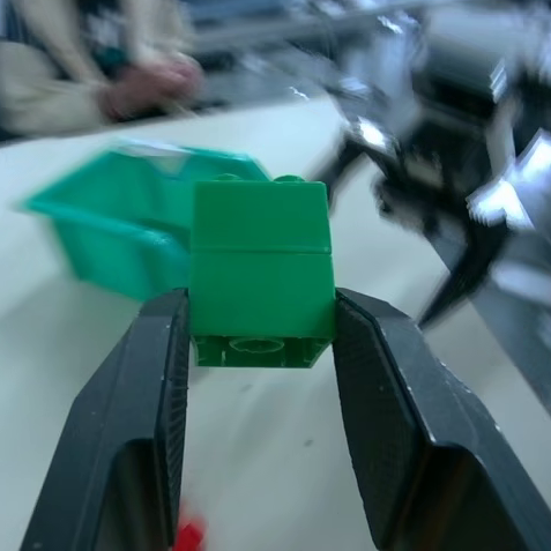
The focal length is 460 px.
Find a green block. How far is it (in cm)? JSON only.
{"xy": [261, 275], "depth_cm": 9.8}
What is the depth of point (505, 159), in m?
0.225
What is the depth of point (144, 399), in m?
0.062
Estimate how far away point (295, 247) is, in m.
0.101
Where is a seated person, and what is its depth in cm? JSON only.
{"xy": [89, 67], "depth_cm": 84.3}
